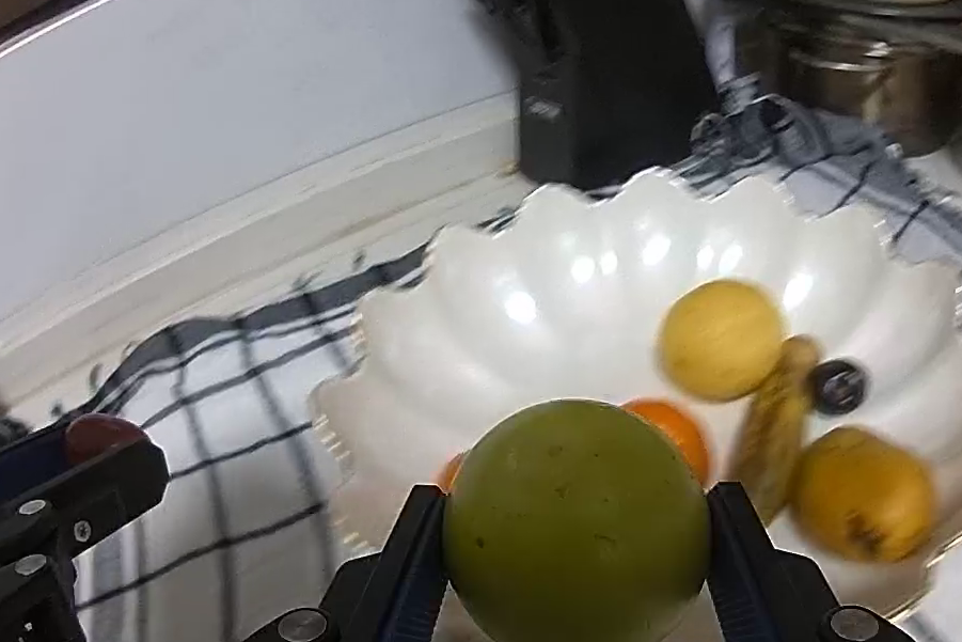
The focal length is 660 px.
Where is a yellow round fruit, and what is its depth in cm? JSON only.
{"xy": [723, 330], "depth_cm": 28.4}
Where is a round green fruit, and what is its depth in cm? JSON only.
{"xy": [574, 533], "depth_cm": 9.3}
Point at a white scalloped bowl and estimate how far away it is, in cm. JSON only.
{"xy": [545, 307], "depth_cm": 35.9}
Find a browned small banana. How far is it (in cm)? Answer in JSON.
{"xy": [770, 437], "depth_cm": 25.2}
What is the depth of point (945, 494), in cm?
21.0
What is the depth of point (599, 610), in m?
0.092
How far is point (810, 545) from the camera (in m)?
0.238
